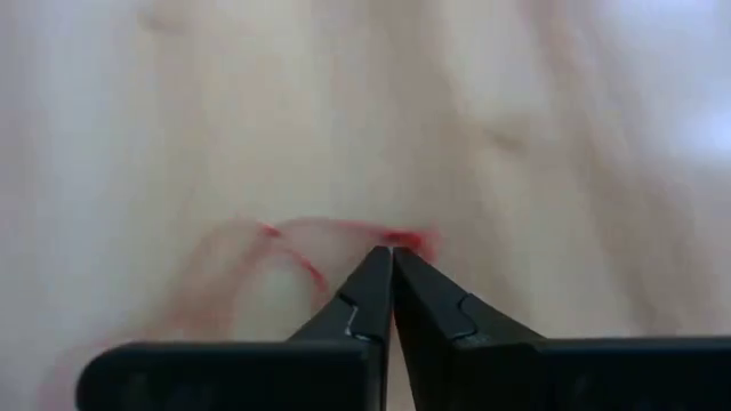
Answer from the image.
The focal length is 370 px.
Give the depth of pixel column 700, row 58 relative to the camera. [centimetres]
12.3 cm.
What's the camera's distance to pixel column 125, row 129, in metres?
0.116 m.
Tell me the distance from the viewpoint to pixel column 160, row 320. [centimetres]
10.9 cm.
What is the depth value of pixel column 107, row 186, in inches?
4.5 in.
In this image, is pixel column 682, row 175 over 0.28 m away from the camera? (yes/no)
No.
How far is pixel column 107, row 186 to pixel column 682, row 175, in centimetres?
18.0 cm.
